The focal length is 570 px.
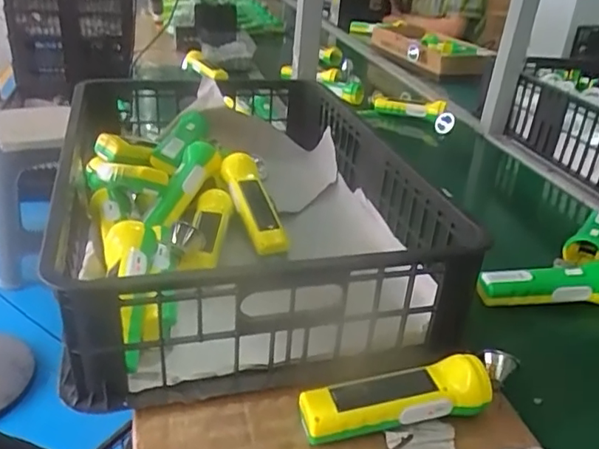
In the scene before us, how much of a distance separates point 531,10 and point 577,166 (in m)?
0.632

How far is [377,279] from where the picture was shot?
50.0 cm

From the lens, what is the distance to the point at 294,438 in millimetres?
479

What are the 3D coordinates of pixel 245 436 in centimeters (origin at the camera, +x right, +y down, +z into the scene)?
(-4.5, 17.6, 47.5)

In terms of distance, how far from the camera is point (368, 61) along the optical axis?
6.071 feet

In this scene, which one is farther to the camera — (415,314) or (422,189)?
(422,189)

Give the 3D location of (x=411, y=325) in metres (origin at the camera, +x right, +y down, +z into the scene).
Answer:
(0.109, 0.098, 0.555)

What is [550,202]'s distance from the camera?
3.694 feet

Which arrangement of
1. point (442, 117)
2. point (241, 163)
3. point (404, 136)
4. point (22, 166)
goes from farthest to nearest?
point (22, 166) → point (404, 136) → point (442, 117) → point (241, 163)

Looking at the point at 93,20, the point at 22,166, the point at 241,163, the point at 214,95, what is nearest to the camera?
the point at 241,163

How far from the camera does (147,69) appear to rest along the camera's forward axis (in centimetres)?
166.0

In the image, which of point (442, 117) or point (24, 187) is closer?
point (442, 117)

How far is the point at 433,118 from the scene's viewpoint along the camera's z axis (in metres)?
1.292

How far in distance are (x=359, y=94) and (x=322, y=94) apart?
0.394m

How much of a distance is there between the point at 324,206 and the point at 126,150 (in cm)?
28.9

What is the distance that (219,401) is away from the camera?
502 millimetres

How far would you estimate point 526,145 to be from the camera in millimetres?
1217

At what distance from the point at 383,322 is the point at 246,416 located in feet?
0.509

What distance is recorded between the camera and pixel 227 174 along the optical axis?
2.476 feet

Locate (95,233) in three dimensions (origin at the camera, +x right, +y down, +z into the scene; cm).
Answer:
(-24.1, 1.1, 67.4)

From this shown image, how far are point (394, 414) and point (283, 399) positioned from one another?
3.96 inches

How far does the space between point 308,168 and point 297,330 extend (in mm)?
479

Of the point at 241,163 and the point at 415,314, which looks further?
the point at 241,163
